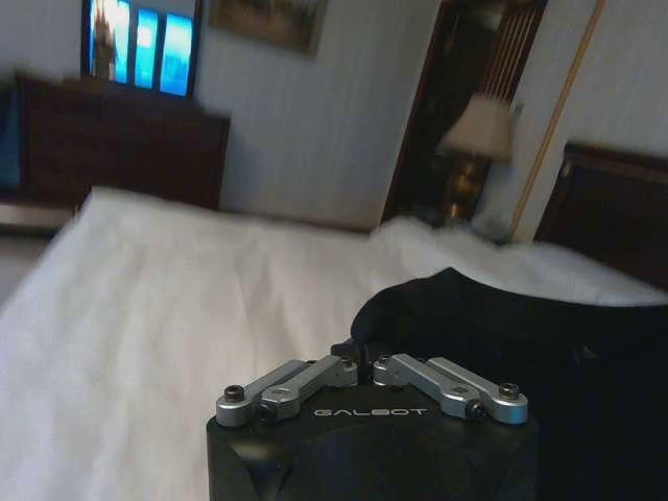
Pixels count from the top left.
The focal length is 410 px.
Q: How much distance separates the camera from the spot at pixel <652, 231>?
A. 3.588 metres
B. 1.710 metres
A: B.
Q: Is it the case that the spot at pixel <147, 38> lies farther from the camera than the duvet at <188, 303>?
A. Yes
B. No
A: A.
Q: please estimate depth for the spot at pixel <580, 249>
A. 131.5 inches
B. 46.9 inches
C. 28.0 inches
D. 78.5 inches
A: D.
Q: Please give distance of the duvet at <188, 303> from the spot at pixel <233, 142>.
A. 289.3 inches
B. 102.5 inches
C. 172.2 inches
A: B.
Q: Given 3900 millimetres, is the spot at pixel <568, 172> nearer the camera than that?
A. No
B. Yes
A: B.
